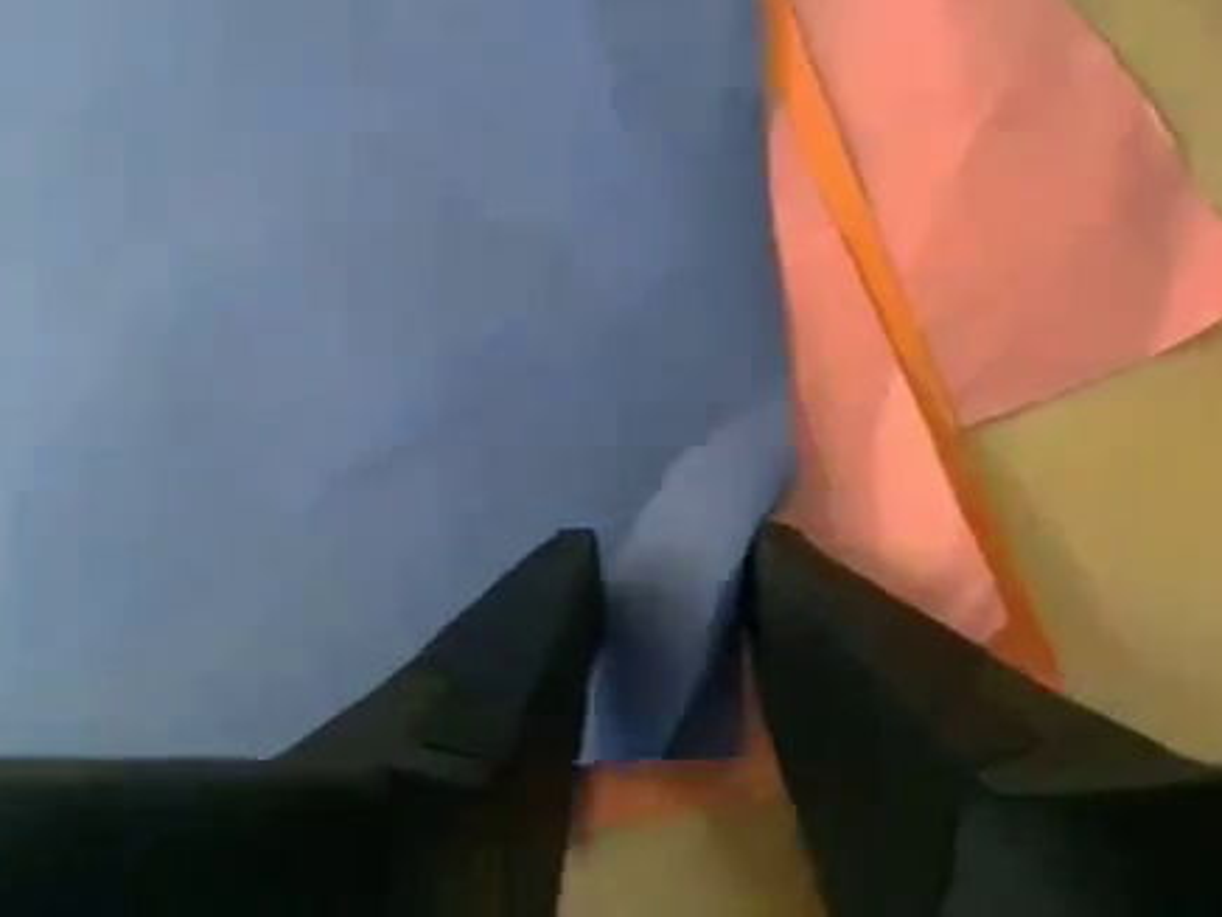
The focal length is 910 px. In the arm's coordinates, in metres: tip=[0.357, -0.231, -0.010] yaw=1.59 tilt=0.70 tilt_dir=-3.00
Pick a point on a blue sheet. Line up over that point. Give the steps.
Blue sheet: at (225, 281)
Going straight down, the gripper lands at: (662, 577)
Error right in the picture ≈ -0.059 m
Error up in the picture ≈ 0.041 m
Picture right, in the arm's axes = (cos(yaw), sin(yaw)) = (cos(1.59), sin(1.59)) = (-0.019, 1.000)
Picture up, in the arm's axes = (-sin(yaw), cos(yaw)) = (-1.000, -0.019)
Move = error right × picture right + error up × picture up = -0.059 × (-0.019, 1.000) + 0.041 × (-1.000, -0.019) = (-0.040, -0.060) m
Target = tip + move = (0.357, -0.231) + (-0.040, -0.060) = (0.317, -0.291) m
Length of the move = √((-0.040)² + (-0.060)²) = 0.072 m
Lined up already (within 0.02 m)? 0.072 ≥ 0.02, so no
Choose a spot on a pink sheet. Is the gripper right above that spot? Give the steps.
Pink sheet: at (1066, 256)
Going straight down, the gripper lands at: (662, 577)
Error right in the picture ≈ 0.052 m
Error up in the picture ≈ 0.037 m
Picture right, in the arm's axes = (cos(yaw), sin(yaw)) = (cos(1.59), sin(1.59)) = (-0.019, 1.000)
Picture up, in the arm's axes = (-sin(yaw), cos(yaw)) = (-1.000, -0.019)
Move = error right × picture right + error up × picture up = 0.052 × (-0.019, 1.000) + 0.037 × (-1.000, -0.019) = (-0.038, 0.051) m
Target = tip + move = (0.357, -0.231) + (-0.038, 0.051) = (0.319, -0.180) m
Length of the move = √((-0.038)² + 0.051²) = 0.064 m
Lined up (within 0.02 m)? 0.064 ≥ 0.02, so no
